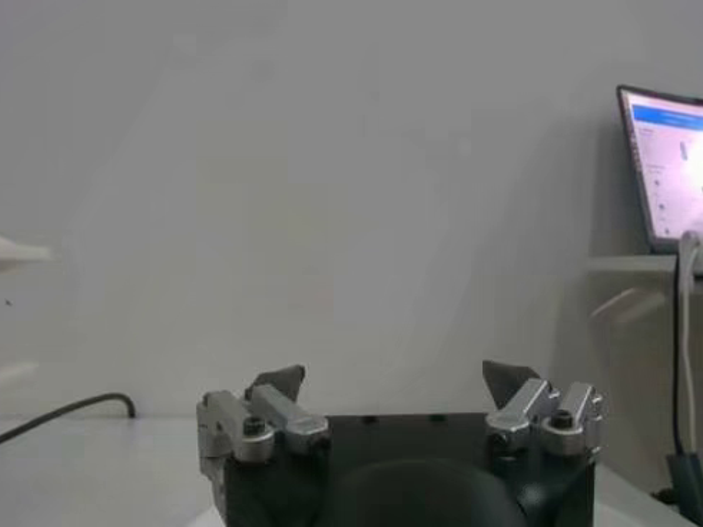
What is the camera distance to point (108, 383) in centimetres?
58.1

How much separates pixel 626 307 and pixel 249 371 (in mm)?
501

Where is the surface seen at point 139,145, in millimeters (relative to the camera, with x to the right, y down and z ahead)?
(-253, -141, 587)

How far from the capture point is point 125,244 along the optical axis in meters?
0.585

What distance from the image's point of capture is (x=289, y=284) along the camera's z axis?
0.614m

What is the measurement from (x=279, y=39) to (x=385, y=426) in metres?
0.578

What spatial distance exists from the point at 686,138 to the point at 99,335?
838 millimetres

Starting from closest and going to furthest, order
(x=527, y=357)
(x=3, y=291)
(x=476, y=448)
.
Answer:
(x=476, y=448) → (x=3, y=291) → (x=527, y=357)

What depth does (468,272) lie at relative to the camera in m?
0.653

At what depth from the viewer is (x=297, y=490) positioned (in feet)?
0.415

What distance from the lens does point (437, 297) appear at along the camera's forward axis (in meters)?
0.645

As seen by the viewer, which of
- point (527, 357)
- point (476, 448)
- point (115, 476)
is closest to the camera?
point (476, 448)

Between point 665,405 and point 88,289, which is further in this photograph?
point 665,405

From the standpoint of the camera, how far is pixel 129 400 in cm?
58.3

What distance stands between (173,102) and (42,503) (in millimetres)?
438

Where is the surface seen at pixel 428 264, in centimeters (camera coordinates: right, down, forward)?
(10.7, 0.1, 64.4)

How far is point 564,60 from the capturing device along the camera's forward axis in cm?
68.8

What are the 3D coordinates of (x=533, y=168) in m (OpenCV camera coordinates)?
(0.265, -0.138, 0.673)

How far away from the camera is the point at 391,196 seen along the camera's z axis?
25.13 inches

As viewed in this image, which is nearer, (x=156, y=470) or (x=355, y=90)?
(x=156, y=470)

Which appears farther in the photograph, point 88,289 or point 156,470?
point 88,289

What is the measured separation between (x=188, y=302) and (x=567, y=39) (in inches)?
25.80

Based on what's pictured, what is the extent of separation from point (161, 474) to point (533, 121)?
2.089 feet
